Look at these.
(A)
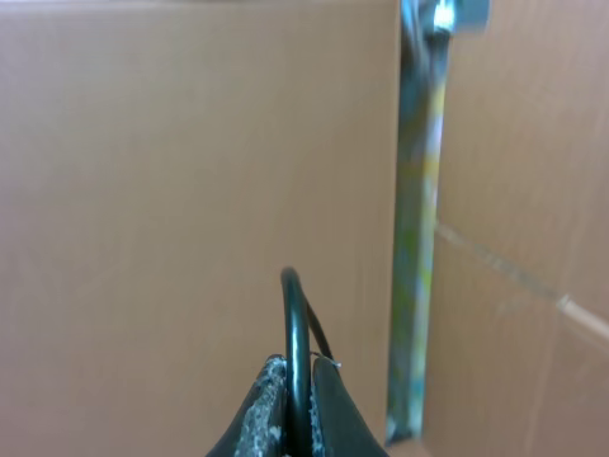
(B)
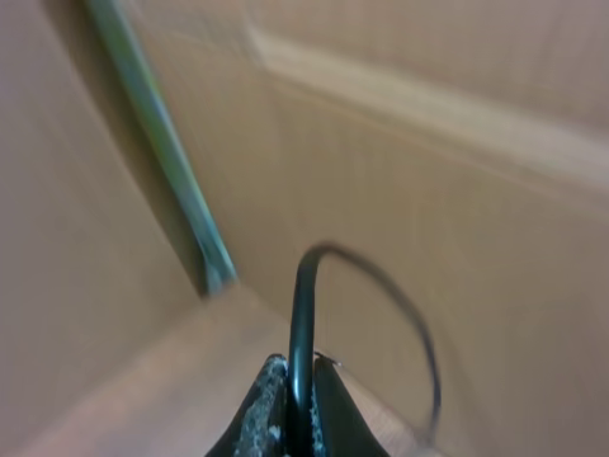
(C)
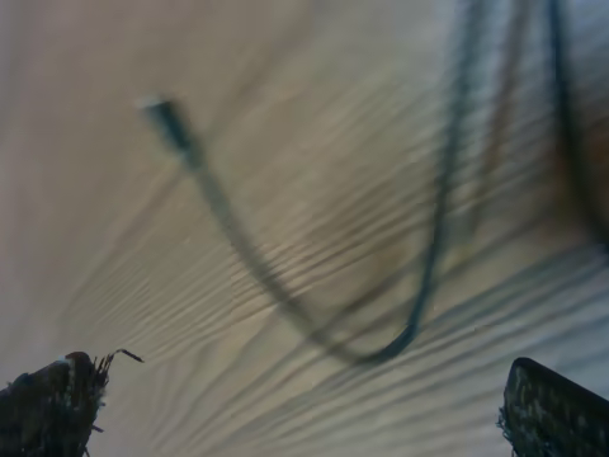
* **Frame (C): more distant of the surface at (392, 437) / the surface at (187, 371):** surface at (187, 371)
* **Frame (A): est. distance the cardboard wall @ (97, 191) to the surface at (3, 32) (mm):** 162
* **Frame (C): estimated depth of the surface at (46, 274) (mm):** 391
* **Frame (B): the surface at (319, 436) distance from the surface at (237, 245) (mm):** 534
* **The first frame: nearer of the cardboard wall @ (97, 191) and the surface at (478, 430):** cardboard wall @ (97, 191)
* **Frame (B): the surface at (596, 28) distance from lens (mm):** 130
